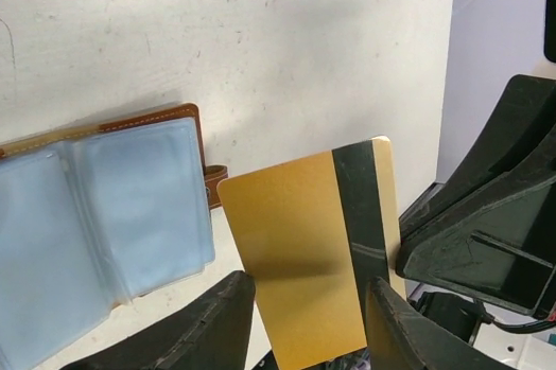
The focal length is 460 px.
How far is it from the fingertips to the tan credit card seen at column 310, row 209?
Options: 0.4 centimetres | 2.4 centimetres | 1.3 centimetres | 0.7 centimetres
2.4 centimetres
